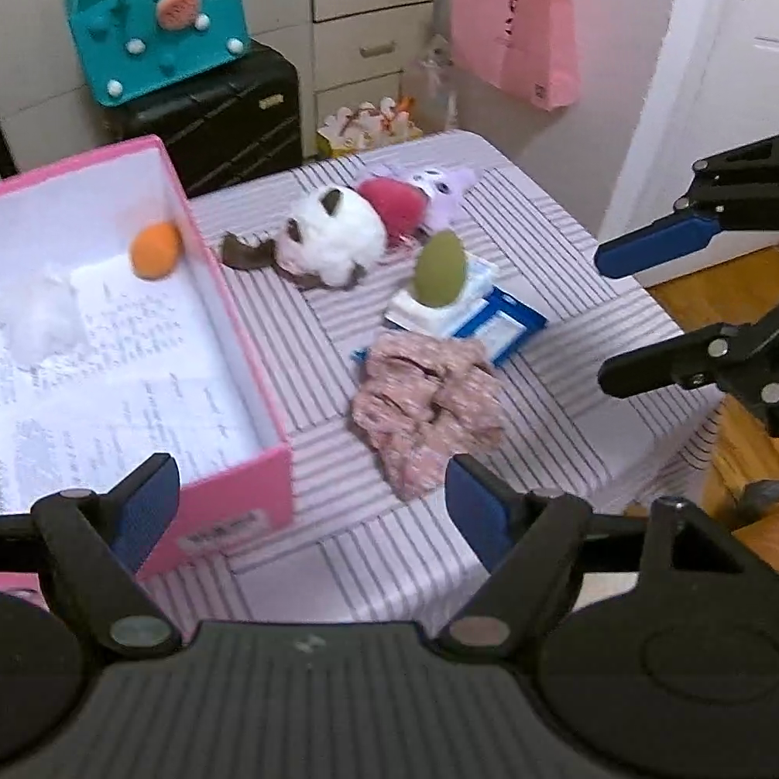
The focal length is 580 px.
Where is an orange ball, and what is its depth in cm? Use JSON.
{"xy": [156, 248], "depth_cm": 45.3}
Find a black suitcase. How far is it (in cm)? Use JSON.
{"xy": [224, 115], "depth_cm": 97.9}
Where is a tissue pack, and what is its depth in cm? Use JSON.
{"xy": [502, 324], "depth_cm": 41.9}
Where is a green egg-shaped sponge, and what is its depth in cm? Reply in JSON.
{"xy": [440, 270], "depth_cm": 39.0}
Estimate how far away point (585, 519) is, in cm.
9.1
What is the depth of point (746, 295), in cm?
128.7
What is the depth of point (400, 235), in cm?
46.6
